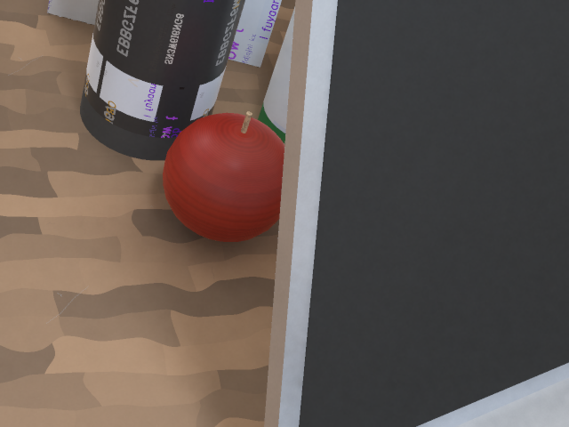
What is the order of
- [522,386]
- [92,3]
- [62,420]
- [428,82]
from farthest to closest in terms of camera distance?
[92,3]
[522,386]
[62,420]
[428,82]

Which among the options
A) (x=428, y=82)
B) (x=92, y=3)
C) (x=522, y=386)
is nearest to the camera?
(x=428, y=82)

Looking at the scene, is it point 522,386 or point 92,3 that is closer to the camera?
point 522,386

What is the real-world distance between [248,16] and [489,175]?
0.238 meters

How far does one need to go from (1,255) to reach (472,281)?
195 millimetres

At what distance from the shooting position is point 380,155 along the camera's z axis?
0.316 metres

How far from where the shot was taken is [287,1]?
637 millimetres

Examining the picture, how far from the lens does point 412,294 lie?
0.353 m

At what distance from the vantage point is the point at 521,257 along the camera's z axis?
0.384m

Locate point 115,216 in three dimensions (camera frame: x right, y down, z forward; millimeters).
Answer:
(-77, 1, 452)

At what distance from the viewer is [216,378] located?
402 millimetres

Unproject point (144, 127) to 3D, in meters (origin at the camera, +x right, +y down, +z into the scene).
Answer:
(-0.067, -0.041, 0.473)

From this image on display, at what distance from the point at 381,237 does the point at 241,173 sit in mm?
108

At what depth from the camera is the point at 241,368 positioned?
409 millimetres

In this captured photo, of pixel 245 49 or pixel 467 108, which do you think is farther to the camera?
pixel 245 49

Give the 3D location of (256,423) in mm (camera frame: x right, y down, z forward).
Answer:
(-11, 83, 391)

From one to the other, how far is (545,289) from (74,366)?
7.52 inches

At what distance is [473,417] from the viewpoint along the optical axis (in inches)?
16.06

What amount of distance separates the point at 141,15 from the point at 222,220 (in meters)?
0.097

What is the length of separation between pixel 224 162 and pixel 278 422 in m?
0.129

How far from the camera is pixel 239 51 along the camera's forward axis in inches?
22.24

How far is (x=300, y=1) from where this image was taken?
282mm
